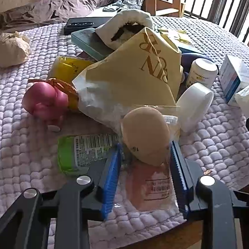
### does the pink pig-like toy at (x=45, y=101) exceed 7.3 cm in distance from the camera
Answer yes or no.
Yes.

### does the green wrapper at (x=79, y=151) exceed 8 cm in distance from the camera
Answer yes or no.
Yes.

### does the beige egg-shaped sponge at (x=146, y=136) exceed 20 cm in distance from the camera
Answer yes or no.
No.

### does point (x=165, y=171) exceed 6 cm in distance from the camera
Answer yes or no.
Yes.

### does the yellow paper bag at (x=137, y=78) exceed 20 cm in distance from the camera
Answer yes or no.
No.

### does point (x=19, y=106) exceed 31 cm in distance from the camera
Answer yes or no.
No.

